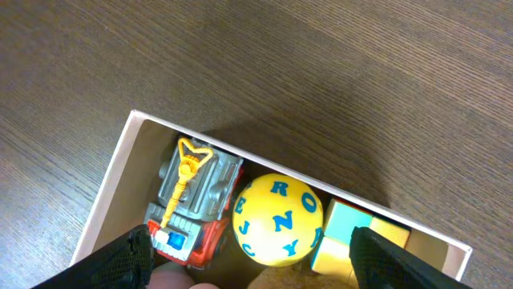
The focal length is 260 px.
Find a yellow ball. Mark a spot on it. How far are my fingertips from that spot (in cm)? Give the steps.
Where the fingertips would meet: pixel (253, 239), depth: about 9.5 cm
Yellow ball: pixel (276, 219), depth: about 16.6 cm
Ahead = object depth - fingertip depth = 16.6 - 9.5 = 7.1 cm
Right of the fingertips: about 1.5 cm
Down from the fingertips: about 1.4 cm
Total distance = sqrt(ahead^2 + right^2 + down^2) = sqrt(7.1^2 + 1.5^2 + 1.4^2) = 7.4 cm
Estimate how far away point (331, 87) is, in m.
0.236
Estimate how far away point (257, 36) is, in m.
0.252
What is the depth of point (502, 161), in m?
0.209
